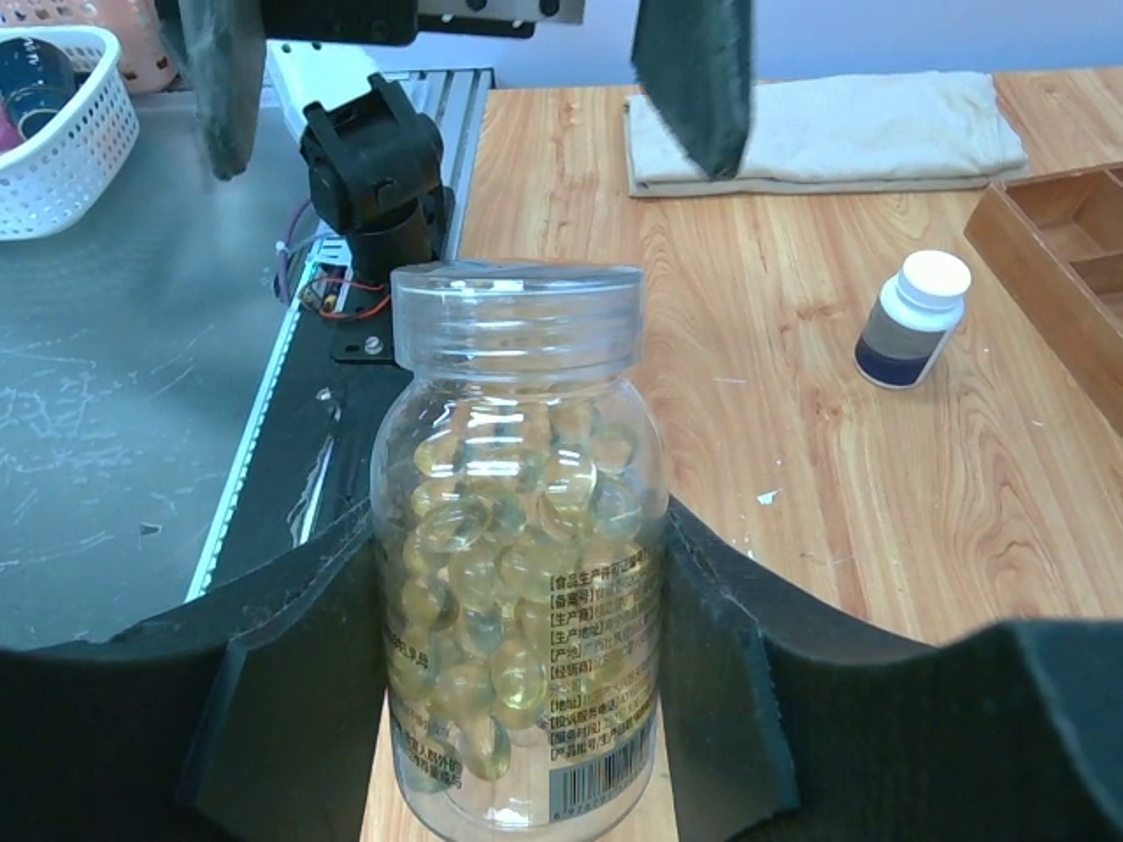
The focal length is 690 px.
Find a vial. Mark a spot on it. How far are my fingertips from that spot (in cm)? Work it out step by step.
Where the fingertips would meet: at (526, 506), depth ≈ 14.9 cm
Vial: at (918, 311), depth ≈ 41.6 cm
Ahead = object depth - fingertip depth = 41.6 - 14.9 = 26.7 cm
Right of the fingertips ≈ 22.9 cm
Down from the fingertips ≈ -8.4 cm
Straight-line distance = sqrt(ahead^2 + right^2 + down^2) = sqrt(26.7^2 + 22.9^2 + (-8.4)^2) = 36.2 cm
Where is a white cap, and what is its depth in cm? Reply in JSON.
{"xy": [934, 279], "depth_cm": 40.6}
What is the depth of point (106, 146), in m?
0.638
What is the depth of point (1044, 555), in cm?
39.5
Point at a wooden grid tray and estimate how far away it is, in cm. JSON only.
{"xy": [1074, 235], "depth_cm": 53.4}
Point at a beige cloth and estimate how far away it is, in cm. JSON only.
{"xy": [915, 130], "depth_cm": 58.7}
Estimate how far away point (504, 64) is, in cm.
72.6
